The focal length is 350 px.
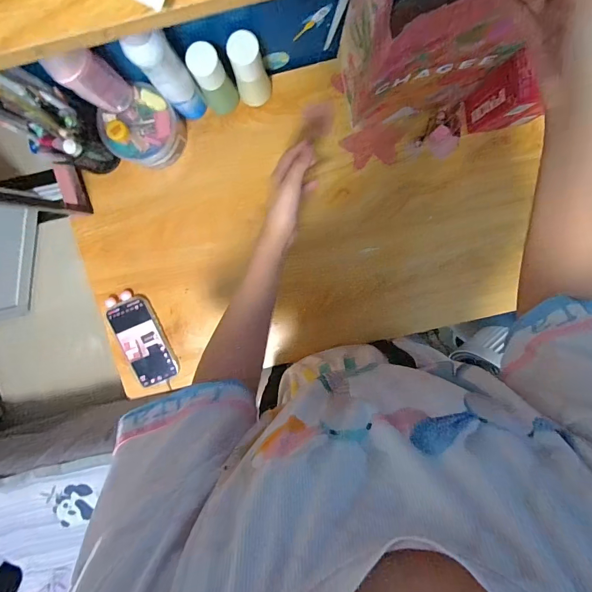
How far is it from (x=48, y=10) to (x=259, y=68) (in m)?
0.413

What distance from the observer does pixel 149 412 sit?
1.209 feet

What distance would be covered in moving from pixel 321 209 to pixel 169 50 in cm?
33.5

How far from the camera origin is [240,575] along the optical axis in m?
0.183

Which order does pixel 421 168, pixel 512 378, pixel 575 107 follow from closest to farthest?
1. pixel 575 107
2. pixel 512 378
3. pixel 421 168

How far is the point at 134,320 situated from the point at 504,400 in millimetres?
615

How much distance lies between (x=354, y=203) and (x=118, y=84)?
1.374 feet

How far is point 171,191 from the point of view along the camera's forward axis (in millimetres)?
668

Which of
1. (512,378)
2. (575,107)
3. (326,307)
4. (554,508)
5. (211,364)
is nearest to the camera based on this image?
(554,508)

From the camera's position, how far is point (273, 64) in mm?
596

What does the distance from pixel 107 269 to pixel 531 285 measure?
2.222 ft

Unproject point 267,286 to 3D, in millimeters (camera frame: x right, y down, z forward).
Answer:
(-36, -12, 440)

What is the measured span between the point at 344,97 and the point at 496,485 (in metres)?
0.615

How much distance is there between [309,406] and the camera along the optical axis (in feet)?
0.950

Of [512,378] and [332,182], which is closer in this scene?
[512,378]

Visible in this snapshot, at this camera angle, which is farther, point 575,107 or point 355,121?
point 355,121

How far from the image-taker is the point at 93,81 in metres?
0.460

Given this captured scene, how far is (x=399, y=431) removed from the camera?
243 mm

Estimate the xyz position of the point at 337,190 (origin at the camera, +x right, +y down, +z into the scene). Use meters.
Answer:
(0.078, -0.198, 0.654)

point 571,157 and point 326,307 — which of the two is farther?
point 326,307

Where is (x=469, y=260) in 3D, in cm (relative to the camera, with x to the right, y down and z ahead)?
(31.9, -6.6, 64.3)

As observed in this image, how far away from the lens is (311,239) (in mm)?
676

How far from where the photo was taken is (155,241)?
2.256ft
